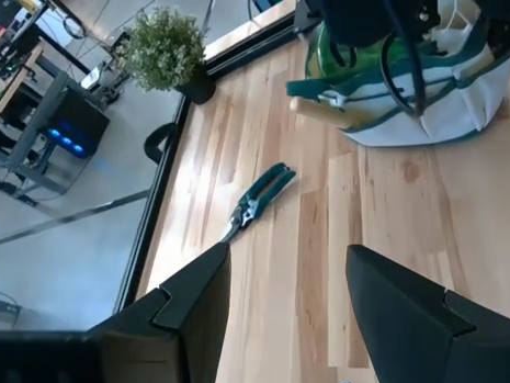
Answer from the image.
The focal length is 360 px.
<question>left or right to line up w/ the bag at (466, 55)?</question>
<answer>right</answer>
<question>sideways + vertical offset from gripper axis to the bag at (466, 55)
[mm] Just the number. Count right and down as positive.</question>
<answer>[182, -70]</answer>
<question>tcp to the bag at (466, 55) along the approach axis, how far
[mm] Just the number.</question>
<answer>249</answer>
